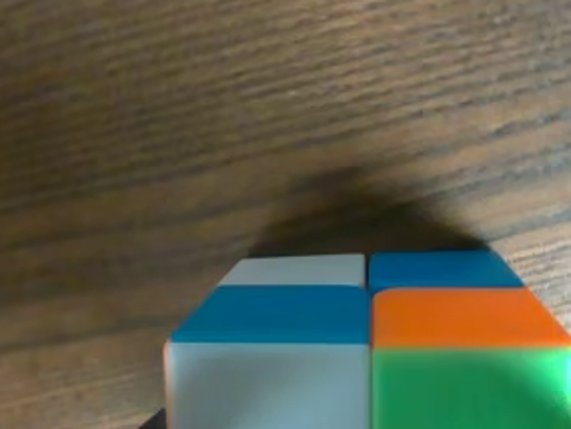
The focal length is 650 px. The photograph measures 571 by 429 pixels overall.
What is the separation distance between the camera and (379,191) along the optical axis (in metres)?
0.12

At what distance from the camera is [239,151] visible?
125mm

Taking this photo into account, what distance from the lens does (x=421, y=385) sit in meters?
0.08

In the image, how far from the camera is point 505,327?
0.269ft

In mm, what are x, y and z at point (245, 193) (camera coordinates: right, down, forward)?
(-7, -4, 126)

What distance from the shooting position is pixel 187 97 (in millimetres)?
125

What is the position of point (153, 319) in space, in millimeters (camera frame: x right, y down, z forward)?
(-26, 21, 133)

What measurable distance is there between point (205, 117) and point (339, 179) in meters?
0.03

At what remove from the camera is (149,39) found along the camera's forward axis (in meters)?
0.12

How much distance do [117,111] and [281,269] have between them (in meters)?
0.04

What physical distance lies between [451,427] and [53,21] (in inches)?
4.01

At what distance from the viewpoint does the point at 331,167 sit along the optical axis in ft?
0.40

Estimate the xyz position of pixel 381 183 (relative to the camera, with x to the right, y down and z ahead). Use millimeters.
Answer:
(18, -6, 122)

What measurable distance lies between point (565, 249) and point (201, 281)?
71 mm

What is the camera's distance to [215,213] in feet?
0.42

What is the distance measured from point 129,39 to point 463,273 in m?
0.07

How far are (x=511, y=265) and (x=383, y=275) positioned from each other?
0.03m

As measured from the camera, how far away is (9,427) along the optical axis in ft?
0.47
